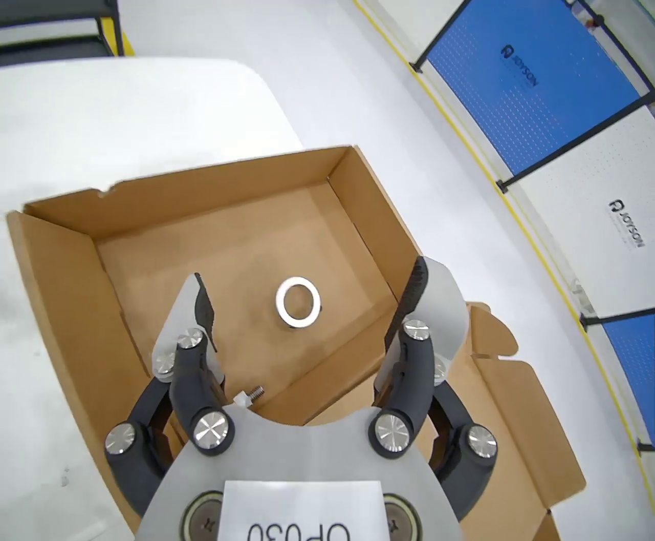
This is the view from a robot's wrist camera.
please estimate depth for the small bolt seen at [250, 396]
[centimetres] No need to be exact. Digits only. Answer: 22
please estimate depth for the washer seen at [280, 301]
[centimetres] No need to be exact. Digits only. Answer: 26
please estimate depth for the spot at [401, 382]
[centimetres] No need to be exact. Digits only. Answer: 7
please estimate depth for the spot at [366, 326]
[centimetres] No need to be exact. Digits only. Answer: 30
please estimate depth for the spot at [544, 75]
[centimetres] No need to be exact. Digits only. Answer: 157
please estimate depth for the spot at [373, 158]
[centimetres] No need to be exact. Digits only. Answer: 147
